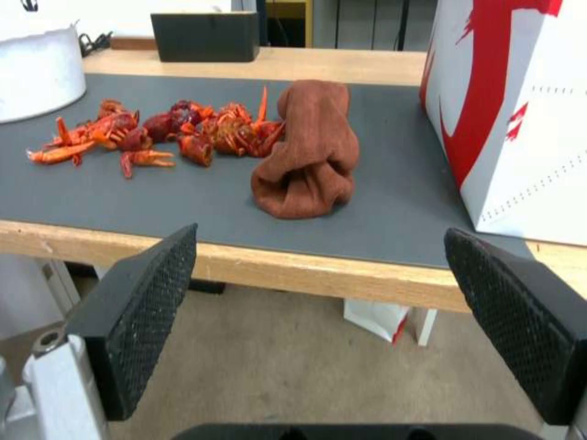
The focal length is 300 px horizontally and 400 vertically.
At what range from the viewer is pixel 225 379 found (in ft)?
3.120

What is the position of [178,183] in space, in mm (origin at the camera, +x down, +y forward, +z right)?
(-30, 313, -122)

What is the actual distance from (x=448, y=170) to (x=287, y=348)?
0.804 m

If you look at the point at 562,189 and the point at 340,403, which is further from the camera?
the point at 340,403

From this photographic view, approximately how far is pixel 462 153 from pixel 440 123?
6.8cm

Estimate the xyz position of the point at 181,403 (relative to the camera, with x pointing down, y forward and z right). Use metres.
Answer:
(0.420, 0.910, -0.348)

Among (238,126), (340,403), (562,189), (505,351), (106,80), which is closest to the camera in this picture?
(505,351)

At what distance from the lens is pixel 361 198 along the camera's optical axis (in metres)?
0.291

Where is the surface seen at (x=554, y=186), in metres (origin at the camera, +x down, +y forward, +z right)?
(-0.020, 0.232, 0.202)

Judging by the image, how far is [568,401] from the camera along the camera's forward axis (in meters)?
0.073

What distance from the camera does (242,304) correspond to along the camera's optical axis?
1.153 meters

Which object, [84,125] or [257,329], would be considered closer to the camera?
[84,125]

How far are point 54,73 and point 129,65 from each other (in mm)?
247

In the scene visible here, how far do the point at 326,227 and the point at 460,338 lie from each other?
98.4 cm

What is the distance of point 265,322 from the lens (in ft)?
3.576

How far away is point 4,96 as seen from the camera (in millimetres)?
425

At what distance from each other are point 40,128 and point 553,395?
57.2cm

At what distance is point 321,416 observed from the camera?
878mm

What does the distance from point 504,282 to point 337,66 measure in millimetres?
627

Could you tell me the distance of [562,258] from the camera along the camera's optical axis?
239mm

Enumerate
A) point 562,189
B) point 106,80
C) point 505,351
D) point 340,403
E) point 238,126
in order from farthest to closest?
point 340,403 → point 106,80 → point 238,126 → point 562,189 → point 505,351

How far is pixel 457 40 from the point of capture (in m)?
0.304

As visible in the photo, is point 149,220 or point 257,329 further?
point 257,329
